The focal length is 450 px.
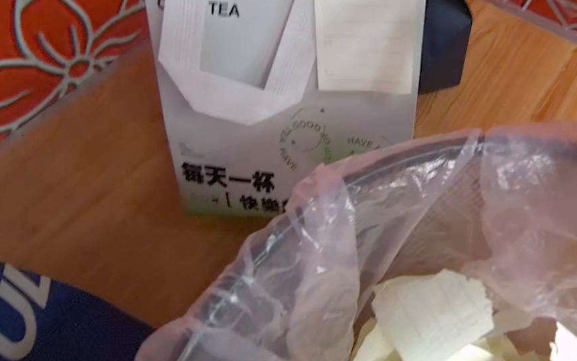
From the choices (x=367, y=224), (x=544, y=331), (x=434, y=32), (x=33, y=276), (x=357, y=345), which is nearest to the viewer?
(x=367, y=224)

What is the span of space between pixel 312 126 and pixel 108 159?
0.262 metres

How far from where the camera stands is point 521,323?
7.68 inches

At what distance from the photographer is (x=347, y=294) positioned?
188 mm

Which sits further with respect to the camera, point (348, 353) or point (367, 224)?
point (348, 353)

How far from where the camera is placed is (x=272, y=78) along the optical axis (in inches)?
12.81

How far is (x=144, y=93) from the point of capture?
57.7 cm

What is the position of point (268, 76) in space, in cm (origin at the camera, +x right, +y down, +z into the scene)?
(-1.2, -7.3, 34.9)

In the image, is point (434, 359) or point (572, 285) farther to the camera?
point (434, 359)

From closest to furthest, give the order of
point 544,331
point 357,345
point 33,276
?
point 544,331, point 357,345, point 33,276

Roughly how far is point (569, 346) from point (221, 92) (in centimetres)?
24.9

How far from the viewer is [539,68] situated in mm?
514

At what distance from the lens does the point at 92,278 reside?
1.535 feet

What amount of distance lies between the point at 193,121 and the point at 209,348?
262 millimetres

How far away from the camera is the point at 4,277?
0.882 ft

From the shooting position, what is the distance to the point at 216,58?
35.2 cm

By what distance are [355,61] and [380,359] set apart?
0.190 meters

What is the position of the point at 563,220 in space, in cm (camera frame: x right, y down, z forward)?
(10.9, 1.6, 16.0)

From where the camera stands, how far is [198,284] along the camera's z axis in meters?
0.446

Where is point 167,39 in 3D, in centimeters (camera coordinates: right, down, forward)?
(-7.2, -8.6, 31.8)

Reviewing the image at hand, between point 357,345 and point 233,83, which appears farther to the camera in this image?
point 233,83

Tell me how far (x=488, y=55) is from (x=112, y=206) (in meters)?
0.454
